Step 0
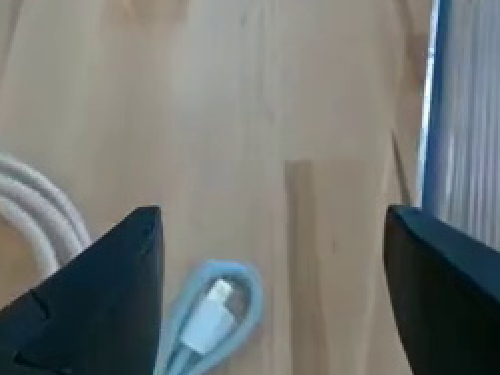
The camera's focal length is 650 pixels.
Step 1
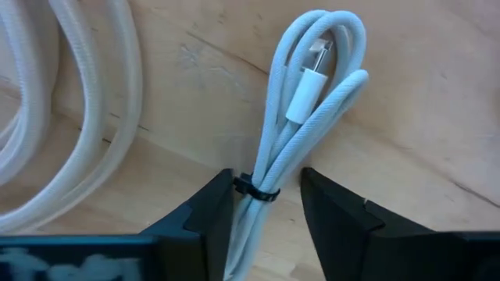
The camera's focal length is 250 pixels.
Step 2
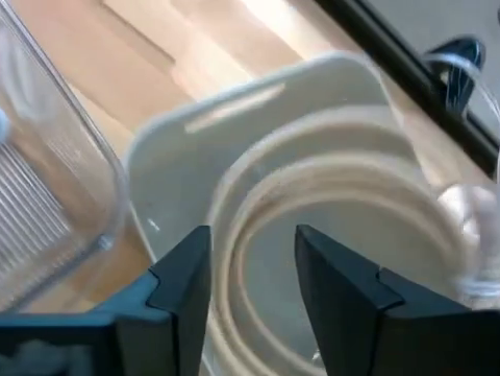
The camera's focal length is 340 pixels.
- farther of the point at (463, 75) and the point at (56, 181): The point at (463, 75).
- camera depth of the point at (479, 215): 10 inches.
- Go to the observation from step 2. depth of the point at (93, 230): 7 inches.
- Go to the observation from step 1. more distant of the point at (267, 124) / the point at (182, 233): The point at (267, 124).
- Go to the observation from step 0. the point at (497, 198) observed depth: 9 inches.
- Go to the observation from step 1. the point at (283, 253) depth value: 5 inches.
